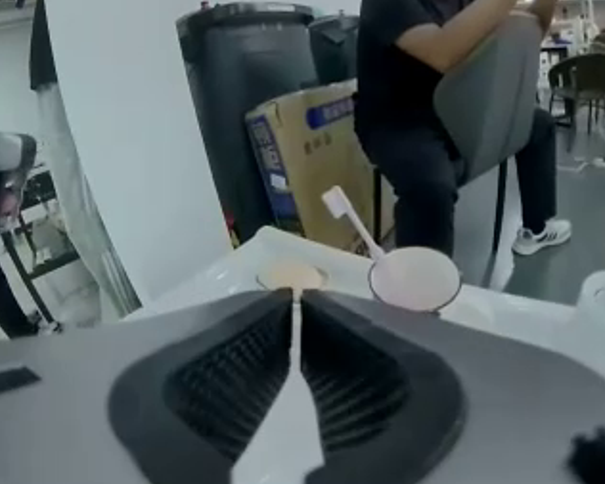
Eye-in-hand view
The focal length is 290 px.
* **measured depth of the white toothbrush at column 336, row 201 (mm):** 250
* **the spot at pixel column 223, row 125 camera distance (mm):** 877
* **depth order the cup at column 414, row 278 vs the spot at pixel column 56, row 310 - farther:** spot at pixel column 56, row 310
* **camera-to-spot at pixel column 123, row 286 distance (mm):** 858
* **distance the spot at pixel column 56, row 310 to the white toothbrush at column 336, row 201 (mm):** 2172
* **the spot at pixel column 127, row 60 depth estimate (mm):** 436
* **distance camera to the spot at pixel column 316, row 119 (mm):** 856
* **the spot at pixel column 358, row 175 depth from viewpoint (mm):** 1044
